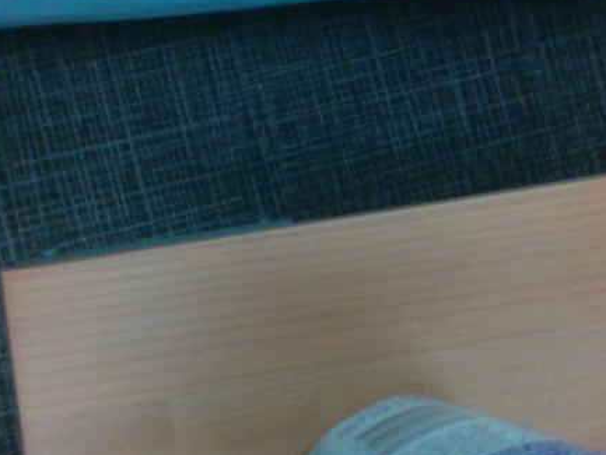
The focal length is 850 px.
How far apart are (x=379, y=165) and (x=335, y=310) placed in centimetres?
50.7

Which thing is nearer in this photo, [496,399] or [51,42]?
[496,399]

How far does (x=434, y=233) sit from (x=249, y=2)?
13.93 inches

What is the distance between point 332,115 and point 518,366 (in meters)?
0.515

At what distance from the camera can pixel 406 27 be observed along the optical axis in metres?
0.736

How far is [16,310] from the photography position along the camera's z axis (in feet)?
0.716

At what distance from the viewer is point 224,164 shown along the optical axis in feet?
2.337

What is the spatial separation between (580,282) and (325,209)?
0.489 m

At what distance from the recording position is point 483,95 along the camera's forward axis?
2.410 ft

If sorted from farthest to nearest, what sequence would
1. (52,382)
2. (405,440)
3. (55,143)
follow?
(55,143) > (52,382) > (405,440)

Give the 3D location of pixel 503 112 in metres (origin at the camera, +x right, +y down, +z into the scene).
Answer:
(0.173, -0.099, 0.734)

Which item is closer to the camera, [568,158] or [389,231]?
[389,231]

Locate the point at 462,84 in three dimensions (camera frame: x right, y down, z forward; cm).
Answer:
(13.8, -12.4, 73.4)

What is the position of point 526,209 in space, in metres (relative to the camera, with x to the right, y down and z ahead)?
(0.061, -0.005, 0.230)

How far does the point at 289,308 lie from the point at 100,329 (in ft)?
0.160

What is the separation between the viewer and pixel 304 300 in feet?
0.736

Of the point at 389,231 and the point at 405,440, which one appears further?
the point at 389,231

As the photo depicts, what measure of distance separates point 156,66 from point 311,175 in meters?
0.158

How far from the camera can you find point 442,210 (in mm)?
229

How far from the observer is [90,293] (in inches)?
8.66

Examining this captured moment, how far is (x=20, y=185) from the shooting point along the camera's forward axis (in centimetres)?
69.7

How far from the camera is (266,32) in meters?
0.727

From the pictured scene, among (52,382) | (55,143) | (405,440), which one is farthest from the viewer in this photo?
(55,143)
